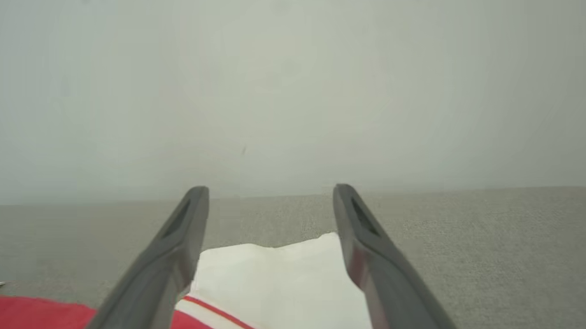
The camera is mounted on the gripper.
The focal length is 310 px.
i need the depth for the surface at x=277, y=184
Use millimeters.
The camera is 525 mm from the surface at x=277, y=184.
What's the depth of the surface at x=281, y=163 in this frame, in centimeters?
Roughly 50.8 cm from the viewpoint.
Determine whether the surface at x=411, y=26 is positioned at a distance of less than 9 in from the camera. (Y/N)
N
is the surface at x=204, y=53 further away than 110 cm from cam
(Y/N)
N
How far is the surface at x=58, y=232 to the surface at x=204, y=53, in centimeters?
It's about 29.6 cm.
